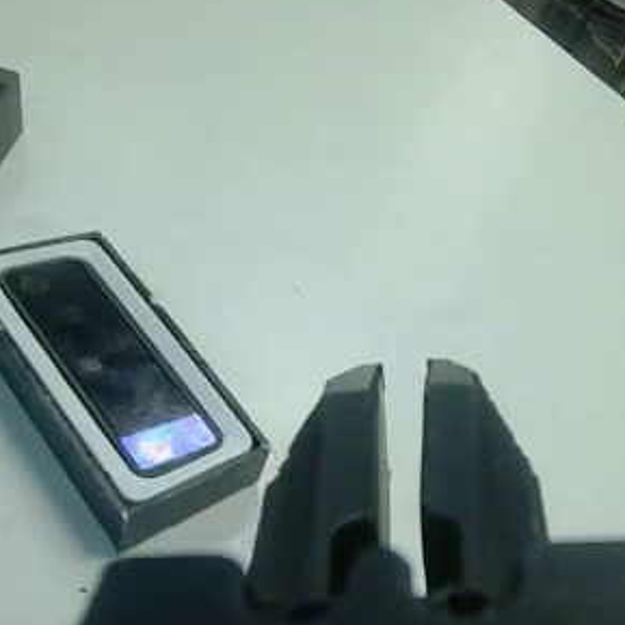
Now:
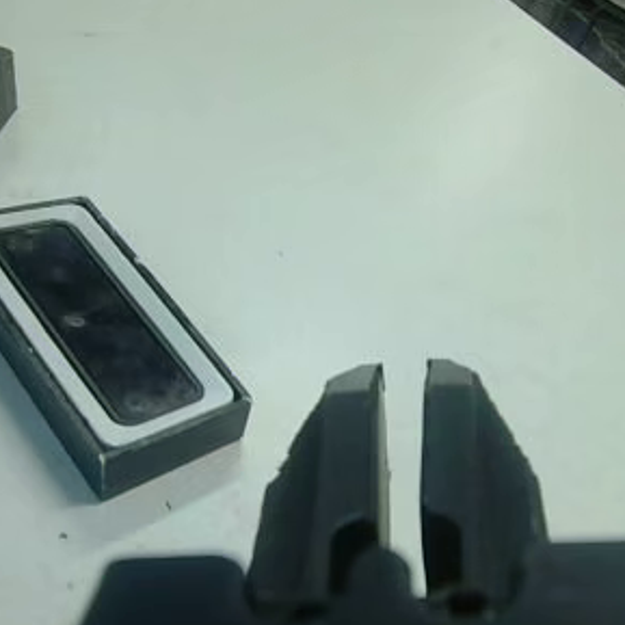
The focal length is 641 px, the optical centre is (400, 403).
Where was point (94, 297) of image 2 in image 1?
[110, 339]
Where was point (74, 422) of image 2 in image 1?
[95, 476]
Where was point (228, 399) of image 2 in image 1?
[247, 446]
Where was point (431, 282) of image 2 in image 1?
[440, 310]
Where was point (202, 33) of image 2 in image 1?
[206, 46]
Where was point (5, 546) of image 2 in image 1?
[25, 602]
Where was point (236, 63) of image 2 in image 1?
[242, 78]
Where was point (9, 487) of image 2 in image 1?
[27, 540]
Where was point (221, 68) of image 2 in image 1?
[227, 83]
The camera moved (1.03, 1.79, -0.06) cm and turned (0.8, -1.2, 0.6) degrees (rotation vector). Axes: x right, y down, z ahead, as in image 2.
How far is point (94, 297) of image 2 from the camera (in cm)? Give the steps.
Same point in image 1: (110, 339)
Lens distortion: small
With the camera's turn undone = (110, 339) rotated by (-0.8, 1.2, -0.6) degrees = (126, 352)
Parallax in y = 352 - 297 = 55 px
Pixels from centre = 352 - 403 = -51 px
Depth = (focal length · move down - pixels from centre · move ahead) / parallax = (641 · 1.79 - (-51) · (-0.06)) / 55 = (1147.39 - 3.06) / 55 = 1144.33 / 55 = 20.8 cm
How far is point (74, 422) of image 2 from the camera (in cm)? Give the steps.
Same point in image 1: (95, 476)
Lens distortion: small
With the camera's turn undone = (95, 476) rotated by (-0.8, 1.2, -0.6) degrees = (112, 487)
Parallax in y = 487 - 422 = 65 px
Pixels from centre = 487 - 403 = 84 px
Depth = (focal length · move down - pixels from centre · move ahead) / parallax = (641 · 1.79 - 84 · (-0.06)) / 65 = (1147.39 - (-5.04)) / 65 = 1152.43 / 65 = 17.7 cm
